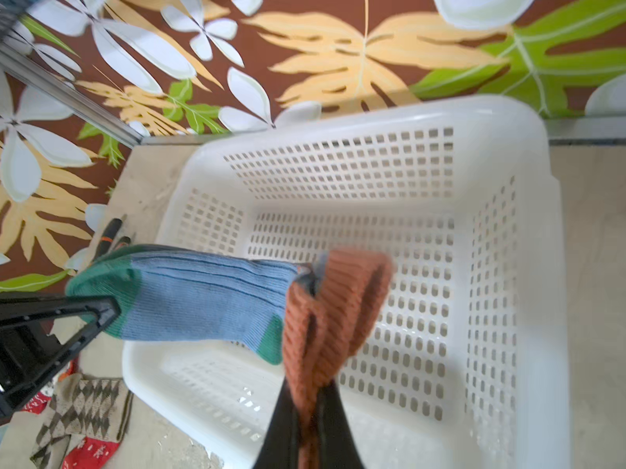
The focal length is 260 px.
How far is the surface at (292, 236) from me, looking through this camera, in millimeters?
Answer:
It's roughly 346 mm from the lens.
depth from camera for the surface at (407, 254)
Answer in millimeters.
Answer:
Somewhere near 277 mm.
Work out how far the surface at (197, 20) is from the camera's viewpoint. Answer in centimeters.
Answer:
29.9 cm.
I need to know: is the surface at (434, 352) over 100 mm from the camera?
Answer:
Yep.
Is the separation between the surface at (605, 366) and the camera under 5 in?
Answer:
Nope.
